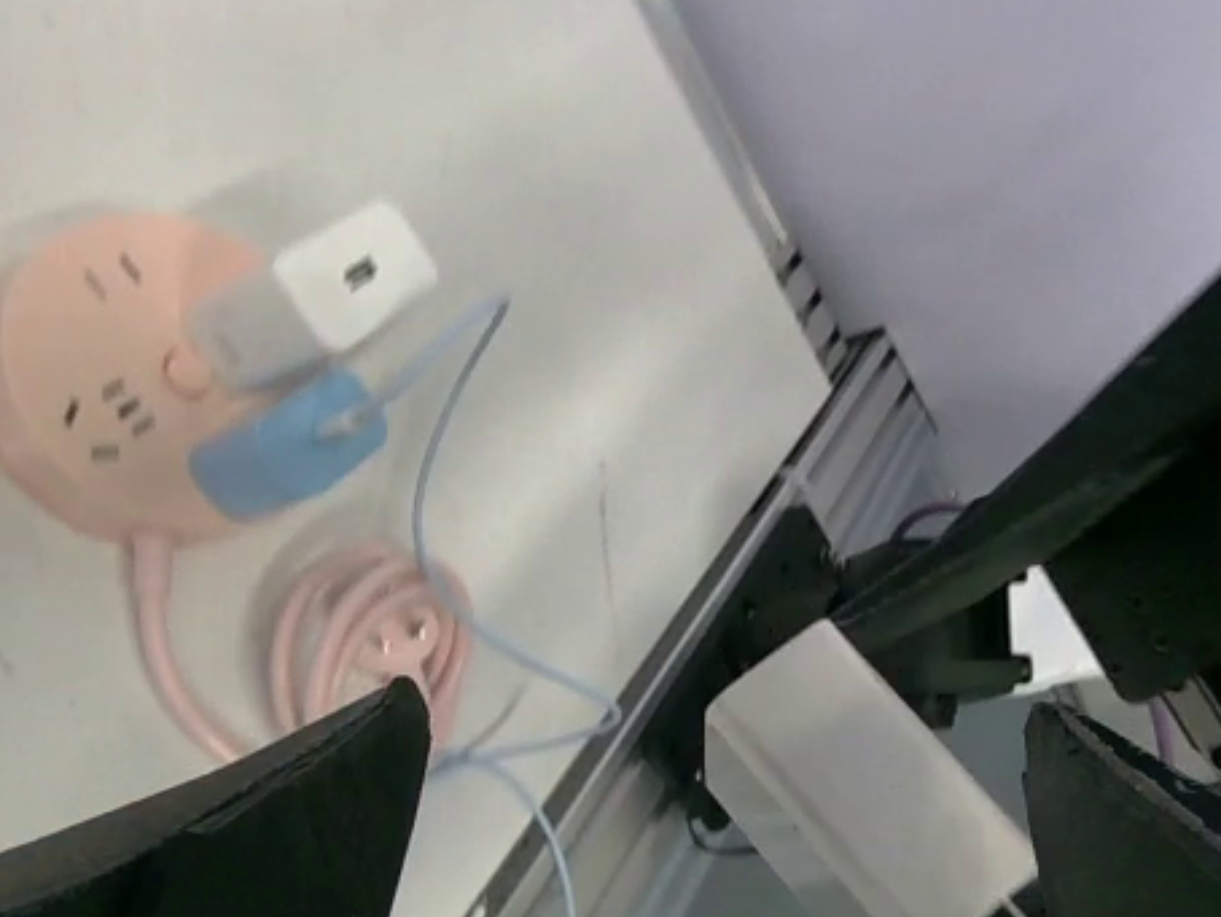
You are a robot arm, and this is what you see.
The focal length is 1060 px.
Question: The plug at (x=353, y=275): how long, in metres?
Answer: 0.074 metres

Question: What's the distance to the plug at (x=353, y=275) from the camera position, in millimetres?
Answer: 315 millimetres

